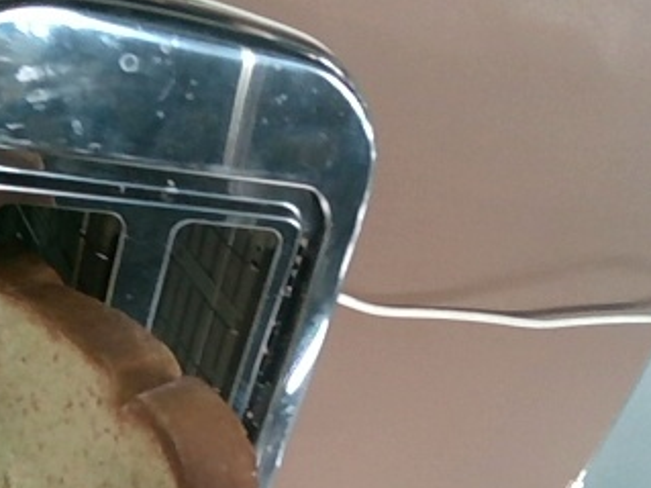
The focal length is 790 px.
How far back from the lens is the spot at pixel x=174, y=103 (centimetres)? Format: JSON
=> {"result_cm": 21.0}
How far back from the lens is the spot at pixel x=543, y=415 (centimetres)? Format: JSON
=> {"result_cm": 70.9}
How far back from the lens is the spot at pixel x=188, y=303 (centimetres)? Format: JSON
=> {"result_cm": 28.6}
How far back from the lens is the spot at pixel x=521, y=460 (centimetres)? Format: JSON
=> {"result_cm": 72.5}
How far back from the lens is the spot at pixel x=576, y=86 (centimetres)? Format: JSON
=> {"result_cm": 55.0}
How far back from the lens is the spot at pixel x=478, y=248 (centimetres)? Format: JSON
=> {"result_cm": 57.2}
